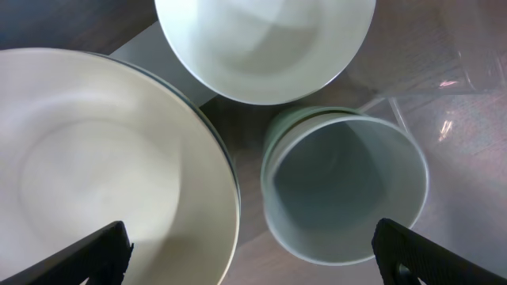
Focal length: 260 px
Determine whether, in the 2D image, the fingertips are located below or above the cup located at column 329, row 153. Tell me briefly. The fingertips appear below the cup located at column 329, row 153 in the 2D image.
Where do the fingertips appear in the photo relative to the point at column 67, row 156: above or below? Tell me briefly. The fingertips appear below the point at column 67, row 156 in the photo.
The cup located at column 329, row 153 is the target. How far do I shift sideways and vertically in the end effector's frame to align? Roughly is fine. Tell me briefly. Shift 7 cm to the right and 4 cm down.
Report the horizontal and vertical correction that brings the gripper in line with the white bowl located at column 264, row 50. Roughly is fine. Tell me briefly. Correction is 1 cm to the right and 5 cm up.
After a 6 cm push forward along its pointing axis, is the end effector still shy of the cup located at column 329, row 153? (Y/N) Y
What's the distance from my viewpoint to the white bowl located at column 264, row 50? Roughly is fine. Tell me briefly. Roughly 19 cm.
